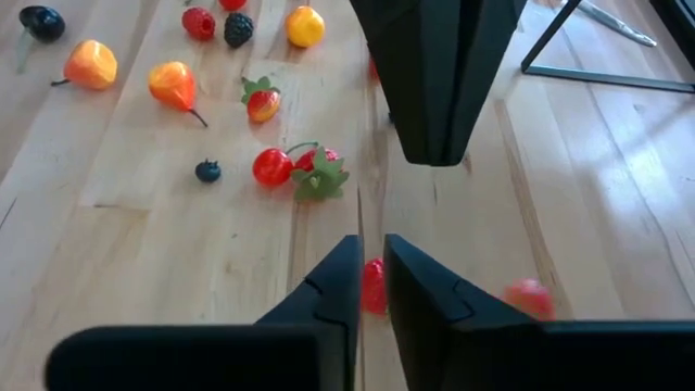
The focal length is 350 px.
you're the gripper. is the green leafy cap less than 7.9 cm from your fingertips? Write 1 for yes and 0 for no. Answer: 0
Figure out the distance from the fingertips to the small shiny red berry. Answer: 10.1 cm
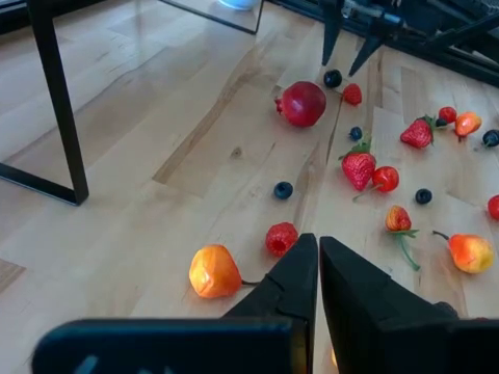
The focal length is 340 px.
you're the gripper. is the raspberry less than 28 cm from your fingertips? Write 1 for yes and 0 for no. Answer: 1
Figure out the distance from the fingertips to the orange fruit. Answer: 11.4 cm
